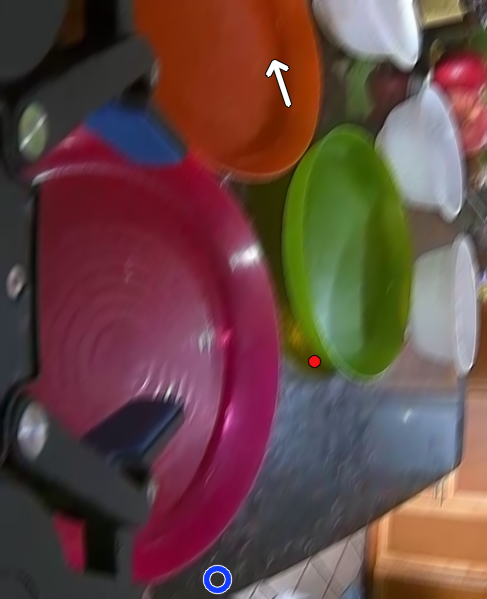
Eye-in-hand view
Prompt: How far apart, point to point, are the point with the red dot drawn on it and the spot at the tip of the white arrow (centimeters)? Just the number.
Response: 20.3

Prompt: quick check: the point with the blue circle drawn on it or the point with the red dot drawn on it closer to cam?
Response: point with the blue circle drawn on it

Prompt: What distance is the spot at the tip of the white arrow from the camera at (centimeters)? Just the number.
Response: 30.7

